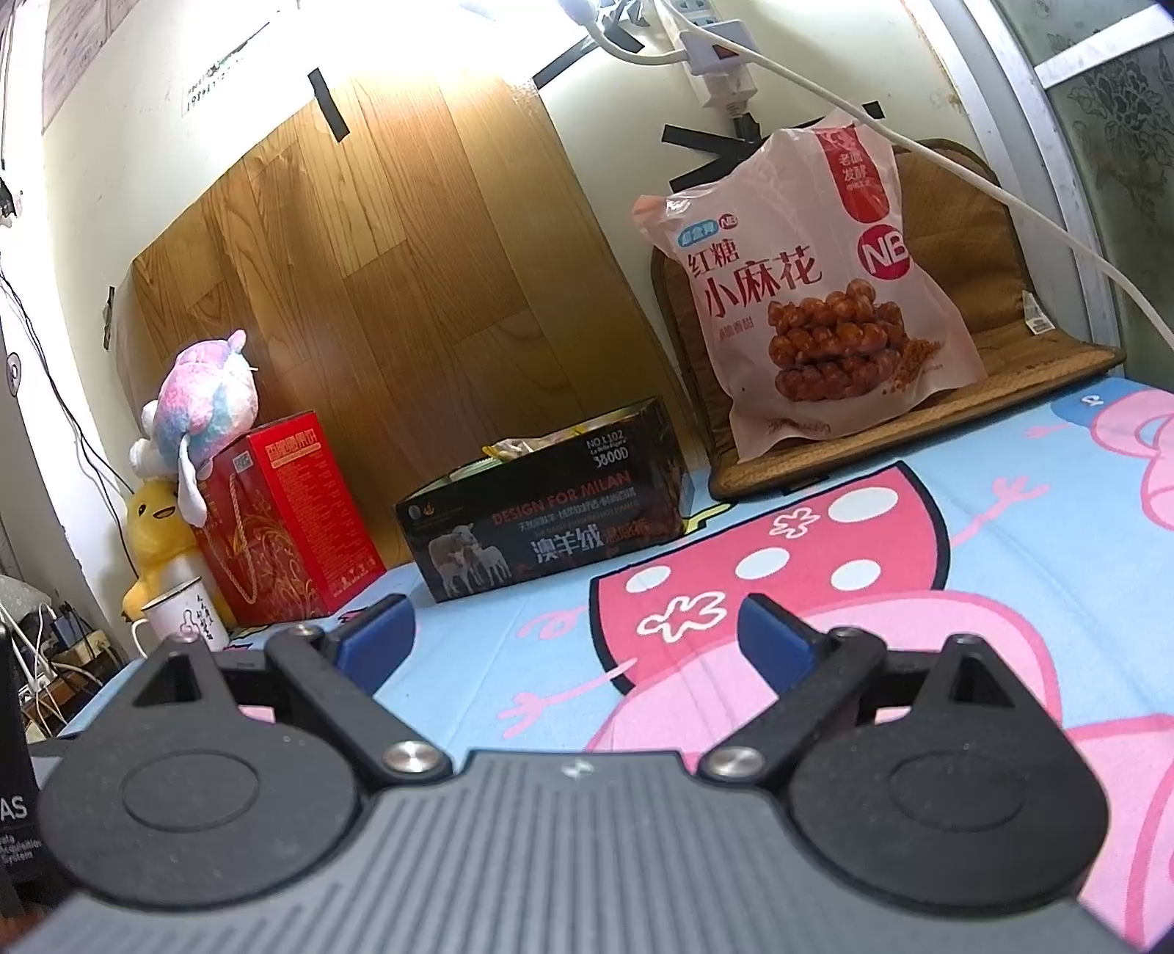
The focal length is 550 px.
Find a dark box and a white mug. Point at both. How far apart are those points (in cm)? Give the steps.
Dark box: pixel (609, 488), depth ≈ 34.0 cm
White mug: pixel (185, 610), depth ≈ 46.1 cm
Difference in the image plane ≈ 45.4 cm
Depth difference = 46.1 − 34.0 = 12.1 cm
Total distance = √(difference in the image plane² + depth difference²) = √(45.4² + 12.1²) = 47.0 cm
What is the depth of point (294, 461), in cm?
48.8
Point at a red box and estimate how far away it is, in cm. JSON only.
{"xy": [287, 548], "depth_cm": 47.1}
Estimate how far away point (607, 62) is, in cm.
40.6
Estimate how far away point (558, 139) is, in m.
0.42
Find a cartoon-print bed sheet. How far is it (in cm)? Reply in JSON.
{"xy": [1029, 531], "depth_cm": 16.6}
